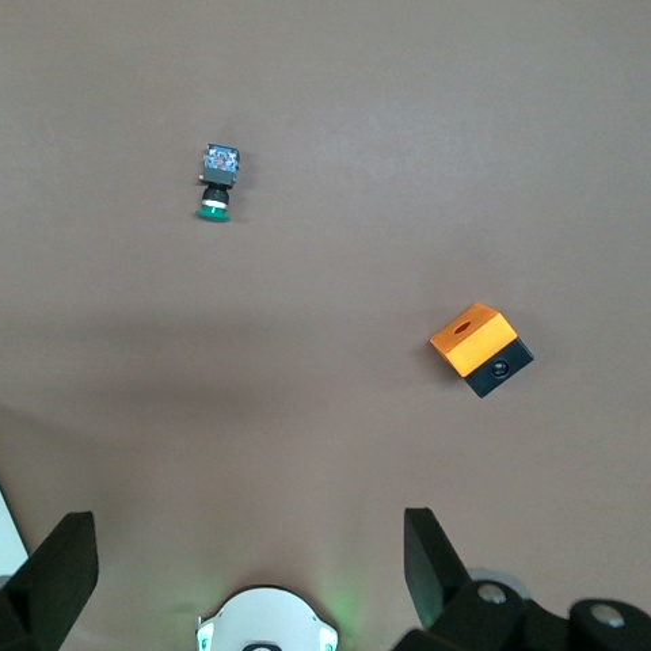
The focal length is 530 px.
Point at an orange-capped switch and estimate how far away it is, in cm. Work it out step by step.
Position in the image: (479, 342)
Edges: (458, 318), (506, 378)
Size in the image = √((506 - 458)² + (378 - 318)²) = 77 px
True size ≈ 8.7 cm
Depth = focal length · true size / size in the image = 530 · 8.7 / 77 = 59.9 cm
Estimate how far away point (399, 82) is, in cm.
57.4
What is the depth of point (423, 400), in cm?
64.6
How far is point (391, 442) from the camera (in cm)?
65.8
